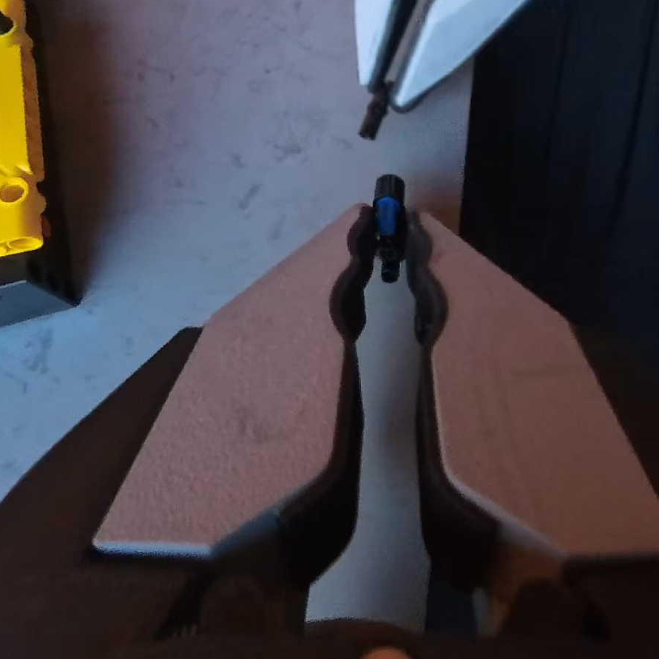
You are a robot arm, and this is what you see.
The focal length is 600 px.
How far is the spot at pixel (188, 107) from me, looking through this camera?
a. 179 millimetres b. 258 millimetres
a. 179 millimetres
How far is the spot at pixel (44, 63) from me, looking through this camera?
a. 87 millimetres b. 59 millimetres c. 189 millimetres d. 128 millimetres
c. 189 millimetres
How far is the spot at pixel (50, 563) from me, looking through this camera?
a. 33 millimetres b. 69 millimetres c. 310 millimetres d. 146 millimetres
b. 69 millimetres
How far is the spot at pixel (366, 146) from me, looking through this camera?
a. 398 millimetres b. 616 millimetres c. 258 millimetres d. 167 millimetres
d. 167 millimetres
How far is the spot at pixel (257, 45) from me, looking through this camera?
a. 400 millimetres b. 597 millimetres c. 179 millimetres d. 268 millimetres
c. 179 millimetres
